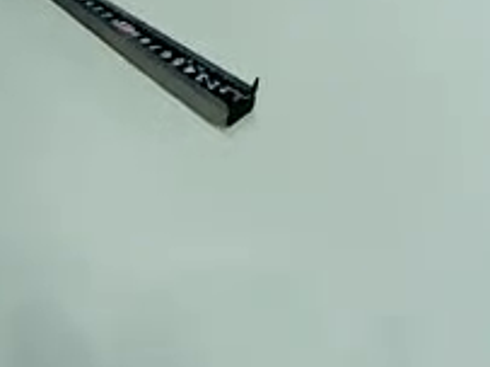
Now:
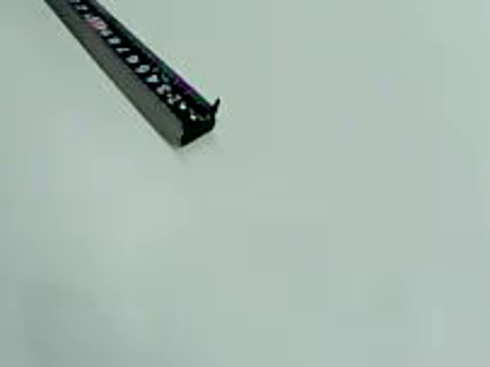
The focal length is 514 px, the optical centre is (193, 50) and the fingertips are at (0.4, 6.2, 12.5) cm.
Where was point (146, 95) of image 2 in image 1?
[185, 85]
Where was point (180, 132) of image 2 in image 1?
[224, 113]
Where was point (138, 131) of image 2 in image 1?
[181, 118]
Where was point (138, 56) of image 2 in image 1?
[171, 51]
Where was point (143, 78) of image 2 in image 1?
[180, 70]
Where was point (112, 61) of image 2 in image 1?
[145, 59]
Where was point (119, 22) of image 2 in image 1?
[146, 24]
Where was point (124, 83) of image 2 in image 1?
[160, 76]
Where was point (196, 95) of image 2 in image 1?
[234, 79]
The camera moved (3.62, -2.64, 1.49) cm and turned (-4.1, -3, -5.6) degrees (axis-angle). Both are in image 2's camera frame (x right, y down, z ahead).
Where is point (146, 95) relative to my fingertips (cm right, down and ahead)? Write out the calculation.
Same point in image 1: (185, 85)
Lens distortion: small
With the camera's turn undone = (185, 85) rotated by (4.1, 3, 5.6) degrees = (210, 49)
Disparity in x = 210 - 146 = 64 px
Pixels from centre = 210 - 193 = 17 px
Depth = (focal length · move right - pixels from centre · move ahead) / disparity = (514 · 3.62 - 17 · 1.49) / 64 = (1860.68 - 25.33) / 64 = 1835.35 / 64 = 28.7 cm
Right of the camera = (x - centre x) · depth / focal length = (146 - 193) · 28.7 / 514 = -2.6 cm
Down from the camera = (y - centre y) · depth / focal length = (95 - 50) · 28.7 / 514 = 2.5 cm
From the fingertips = (right, down, depth) - fingertips = (-2.6, 2.5, 28.7) - (0.4, 6.2, 12.5) = (-3.0, -3.7, 16.2) cm
Between the fingers? no
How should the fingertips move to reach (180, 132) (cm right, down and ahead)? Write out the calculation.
Same point in image 1: (224, 113)
Lens distortion: small
With the camera's turn undone = (224, 113) rotated by (4.1, 3, 5.6) degrees = (246, 80)
Disparity in x = 246 - 180 = 66 px
Pixels from centre = 246 - 193 = 53 px
Depth = (focal length · move right - pixels from centre · move ahead) / disparity = (514 · 3.62 - 53 · 1.49) / 66 = (1860.68 - 78.97) / 66 = 1781.71 / 66 = 27.0 cm
Right of the camera = (x - centre x) · depth / focal length = (180 - 193) · 27.0 / 514 = -0.7 cm
Down from the camera = (y - centre y) · depth / focal length = (132 - 50) · 27.0 / 514 = 4.3 cm
From the fingertips = (right, down, depth) - fingertips = (-0.7, 4.3, 27.0) - (0.4, 6.2, 12.5) = (-1.1, -1.9, 14.5) cm
Between the fingers? no
